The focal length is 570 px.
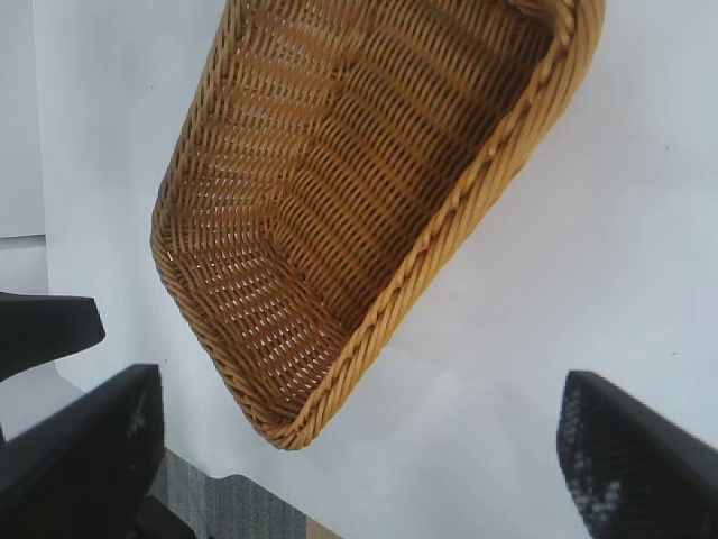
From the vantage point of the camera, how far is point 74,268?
0.632 m

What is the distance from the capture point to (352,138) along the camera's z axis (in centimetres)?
36.1

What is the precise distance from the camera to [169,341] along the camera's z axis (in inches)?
20.60

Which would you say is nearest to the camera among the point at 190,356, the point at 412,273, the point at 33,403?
the point at 412,273

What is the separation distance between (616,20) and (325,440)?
0.308 metres

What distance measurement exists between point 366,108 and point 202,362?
26.8 centimetres

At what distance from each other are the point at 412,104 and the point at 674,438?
26.8 centimetres

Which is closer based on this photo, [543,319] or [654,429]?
[654,429]

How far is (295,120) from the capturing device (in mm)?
362

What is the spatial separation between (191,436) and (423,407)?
0.260m

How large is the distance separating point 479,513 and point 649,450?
265 millimetres

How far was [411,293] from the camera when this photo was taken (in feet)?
0.793

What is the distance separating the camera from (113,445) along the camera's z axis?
0.098 meters

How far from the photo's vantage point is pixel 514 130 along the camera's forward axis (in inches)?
8.36

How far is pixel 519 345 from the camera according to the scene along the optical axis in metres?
0.305

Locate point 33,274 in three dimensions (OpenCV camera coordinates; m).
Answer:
(-0.401, 0.022, 0.707)

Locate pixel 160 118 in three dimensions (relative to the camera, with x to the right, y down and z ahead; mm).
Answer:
(-176, -121, 505)

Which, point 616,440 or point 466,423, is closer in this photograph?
point 616,440

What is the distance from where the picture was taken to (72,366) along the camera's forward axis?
651 millimetres

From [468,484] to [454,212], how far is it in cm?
18.1

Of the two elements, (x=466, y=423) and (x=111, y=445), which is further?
(x=466, y=423)

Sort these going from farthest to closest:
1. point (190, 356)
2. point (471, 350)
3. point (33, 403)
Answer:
point (33, 403)
point (190, 356)
point (471, 350)

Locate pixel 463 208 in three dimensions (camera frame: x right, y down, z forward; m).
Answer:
(0.040, -0.019, 0.226)
